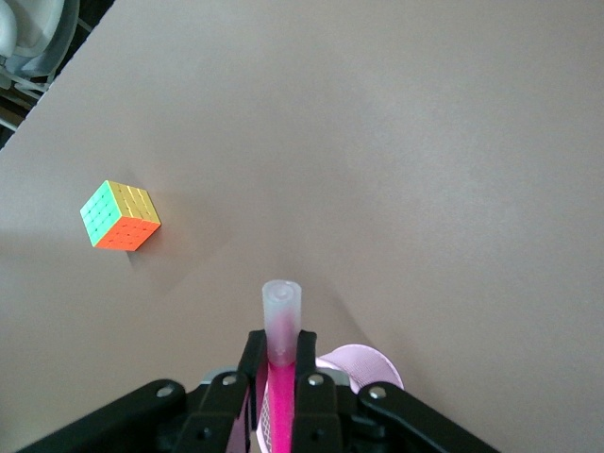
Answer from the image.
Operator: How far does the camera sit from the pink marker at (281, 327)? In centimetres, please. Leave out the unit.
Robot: 14.4
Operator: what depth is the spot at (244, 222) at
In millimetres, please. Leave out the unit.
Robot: 407
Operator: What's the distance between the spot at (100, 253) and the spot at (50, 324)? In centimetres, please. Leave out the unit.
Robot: 14.9
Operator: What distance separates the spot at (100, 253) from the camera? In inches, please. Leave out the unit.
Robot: 20.4
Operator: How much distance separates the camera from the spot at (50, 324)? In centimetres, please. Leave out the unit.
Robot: 55.0
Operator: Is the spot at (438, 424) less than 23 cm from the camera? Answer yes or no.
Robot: yes
